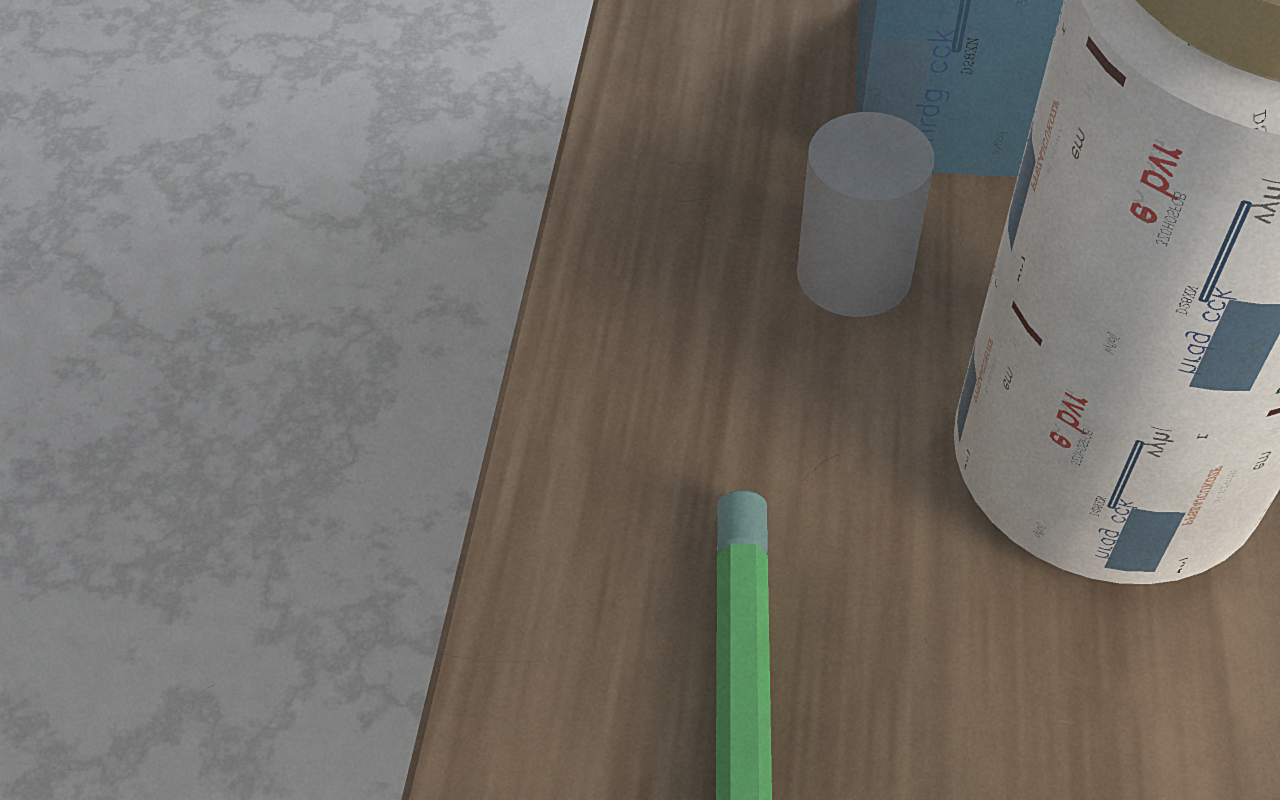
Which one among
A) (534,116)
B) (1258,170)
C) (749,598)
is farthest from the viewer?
(534,116)

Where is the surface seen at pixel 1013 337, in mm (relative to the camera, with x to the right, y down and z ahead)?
(70, -12, 273)

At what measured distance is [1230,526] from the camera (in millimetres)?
288

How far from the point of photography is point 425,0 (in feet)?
6.038

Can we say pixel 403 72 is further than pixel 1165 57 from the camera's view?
Yes

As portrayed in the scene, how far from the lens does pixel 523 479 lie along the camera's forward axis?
32.6 centimetres

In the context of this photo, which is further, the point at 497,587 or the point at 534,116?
the point at 534,116

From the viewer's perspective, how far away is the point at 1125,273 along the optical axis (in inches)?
9.30

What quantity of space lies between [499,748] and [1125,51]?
0.566 feet

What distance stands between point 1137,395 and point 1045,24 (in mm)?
121

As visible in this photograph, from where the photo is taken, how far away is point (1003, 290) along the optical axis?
0.274m

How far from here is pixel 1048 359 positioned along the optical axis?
26.4cm

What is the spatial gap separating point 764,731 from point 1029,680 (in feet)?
0.186

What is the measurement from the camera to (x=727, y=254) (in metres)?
0.365

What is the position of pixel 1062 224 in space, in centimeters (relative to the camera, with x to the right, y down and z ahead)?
(7.0, -2.9, 24.3)

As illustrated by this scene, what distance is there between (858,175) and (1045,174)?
8.3 centimetres

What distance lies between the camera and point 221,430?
145.0cm

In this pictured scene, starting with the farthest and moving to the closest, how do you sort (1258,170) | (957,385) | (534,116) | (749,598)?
(534,116) > (957,385) > (749,598) > (1258,170)

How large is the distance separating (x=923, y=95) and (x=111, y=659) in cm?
113.1

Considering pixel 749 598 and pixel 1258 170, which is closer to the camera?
pixel 1258 170

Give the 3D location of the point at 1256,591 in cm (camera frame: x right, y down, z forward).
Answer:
(12.9, 4.0, 30.6)

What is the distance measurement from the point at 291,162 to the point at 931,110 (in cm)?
140.7

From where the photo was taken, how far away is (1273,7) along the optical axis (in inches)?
7.56
